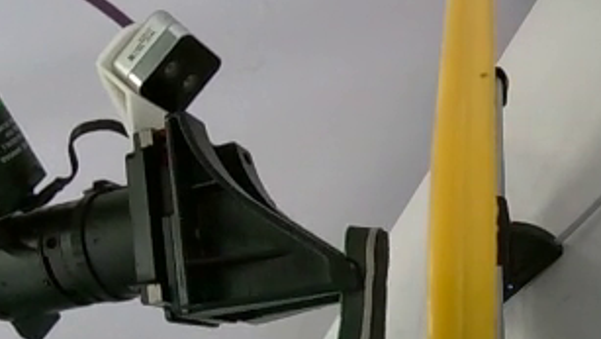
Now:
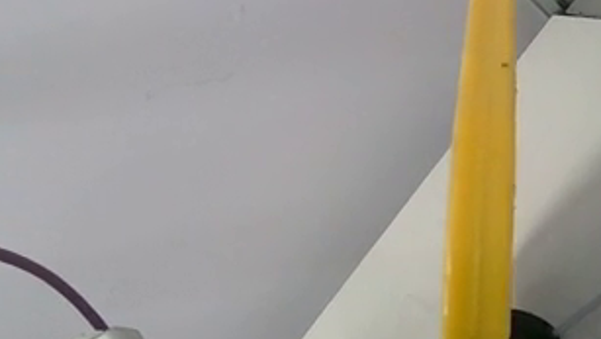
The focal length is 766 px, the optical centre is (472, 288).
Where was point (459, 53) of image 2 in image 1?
hidden
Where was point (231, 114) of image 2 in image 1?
[264, 99]
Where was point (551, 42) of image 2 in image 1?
[549, 3]
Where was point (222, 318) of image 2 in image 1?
hidden
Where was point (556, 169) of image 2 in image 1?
[558, 108]
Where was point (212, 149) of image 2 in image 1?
[249, 134]
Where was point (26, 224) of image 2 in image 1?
hidden
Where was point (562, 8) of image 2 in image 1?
out of view
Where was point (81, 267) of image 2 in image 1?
hidden
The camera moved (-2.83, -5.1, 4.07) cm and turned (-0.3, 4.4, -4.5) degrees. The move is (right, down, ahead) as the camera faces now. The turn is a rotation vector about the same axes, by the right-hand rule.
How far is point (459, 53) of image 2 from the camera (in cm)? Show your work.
Same point in image 1: hidden, so can't triangulate
Estimated depth ≈ 74.8 cm
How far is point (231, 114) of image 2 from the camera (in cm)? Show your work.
Same point in image 1: (264, 99)
Lens distortion: small
Corrected for the turn = (264, 99) rotated by (0.3, -4.4, 4.5) degrees = (215, 72)
Shift in y = 72 - 114 = -42 px
Pixels from centre = 72 - 288 = -216 px
Depth = (focal length × move down - pixels from centre × move ahead) / shift = (766 × (-5.1) - (-216) × 4.07) / (-42) = (-3906.6 - (-879.12)) / (-42) = -3027.48 / (-42) = 72.1 cm
